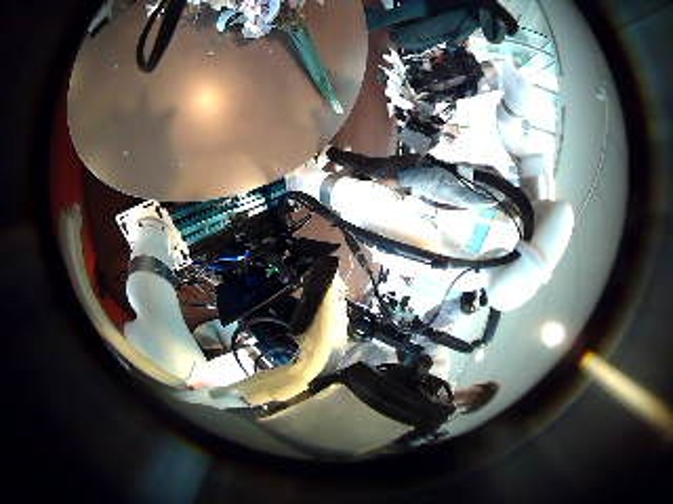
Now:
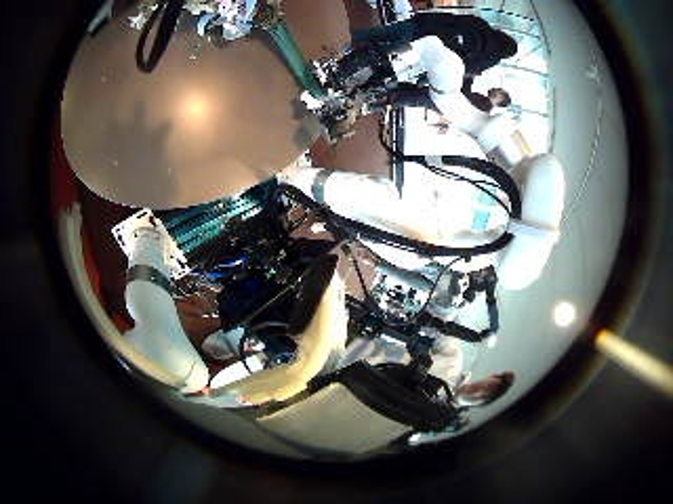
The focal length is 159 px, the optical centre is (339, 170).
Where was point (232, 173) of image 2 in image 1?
[241, 170]
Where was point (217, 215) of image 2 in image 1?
[223, 210]
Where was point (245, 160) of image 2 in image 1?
[255, 158]
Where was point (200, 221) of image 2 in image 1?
[206, 215]
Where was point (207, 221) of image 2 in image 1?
[212, 216]
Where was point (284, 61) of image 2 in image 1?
[301, 64]
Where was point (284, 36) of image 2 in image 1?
[304, 39]
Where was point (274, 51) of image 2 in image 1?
[292, 53]
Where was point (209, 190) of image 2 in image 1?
[218, 185]
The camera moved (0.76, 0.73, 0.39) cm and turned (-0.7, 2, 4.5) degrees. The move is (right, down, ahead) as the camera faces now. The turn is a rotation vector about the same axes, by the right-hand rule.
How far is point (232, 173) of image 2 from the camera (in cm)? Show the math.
Match in image 1: (241, 170)
Lens distortion: too large to triangulate
Depth ≈ 28.1 cm
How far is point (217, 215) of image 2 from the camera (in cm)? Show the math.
Match in image 1: (223, 210)
Lens distortion: too large to triangulate
Depth ≈ 32.2 cm
